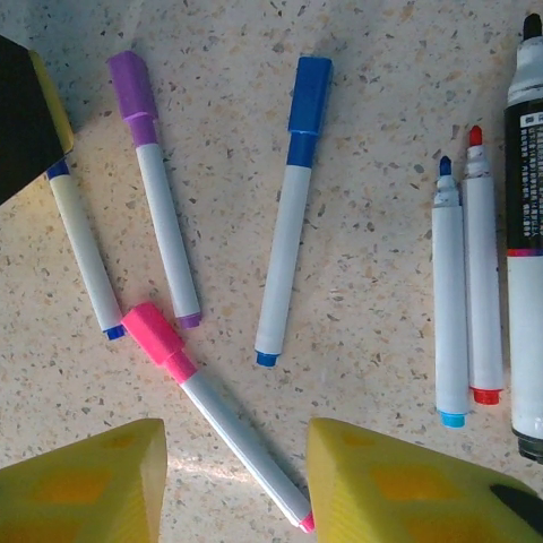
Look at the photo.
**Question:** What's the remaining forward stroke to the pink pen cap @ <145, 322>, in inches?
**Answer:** 3.2

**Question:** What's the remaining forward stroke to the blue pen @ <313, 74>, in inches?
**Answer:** 3.5

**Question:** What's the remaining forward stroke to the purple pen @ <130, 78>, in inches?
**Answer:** 4.4

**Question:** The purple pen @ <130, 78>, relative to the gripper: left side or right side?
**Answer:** left

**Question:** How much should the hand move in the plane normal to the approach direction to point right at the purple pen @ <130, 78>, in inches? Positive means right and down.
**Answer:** [-1.5, -2.6]

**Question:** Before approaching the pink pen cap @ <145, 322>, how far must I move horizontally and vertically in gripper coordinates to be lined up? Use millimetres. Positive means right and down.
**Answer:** [-35, 23]

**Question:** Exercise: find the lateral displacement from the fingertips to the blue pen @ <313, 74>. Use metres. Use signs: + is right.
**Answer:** 0.026

